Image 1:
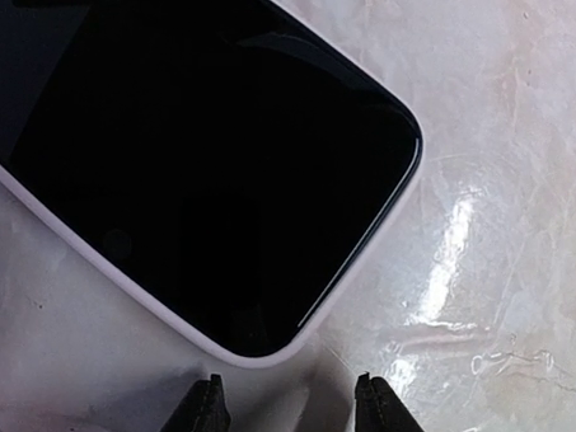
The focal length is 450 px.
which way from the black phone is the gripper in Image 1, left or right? right
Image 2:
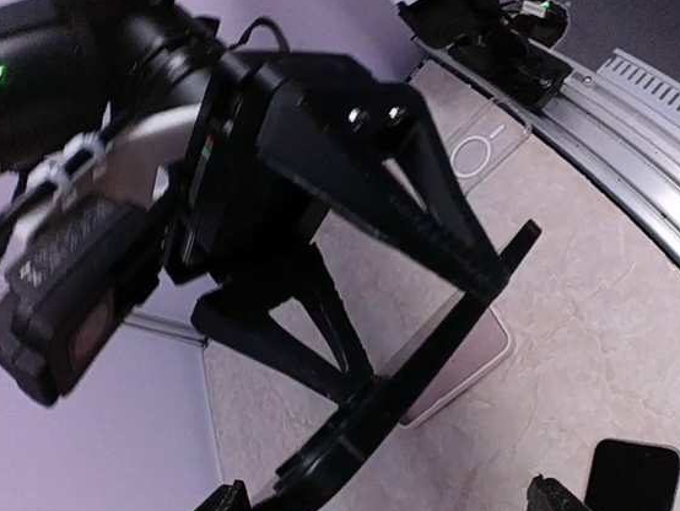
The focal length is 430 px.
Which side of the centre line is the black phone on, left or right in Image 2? right
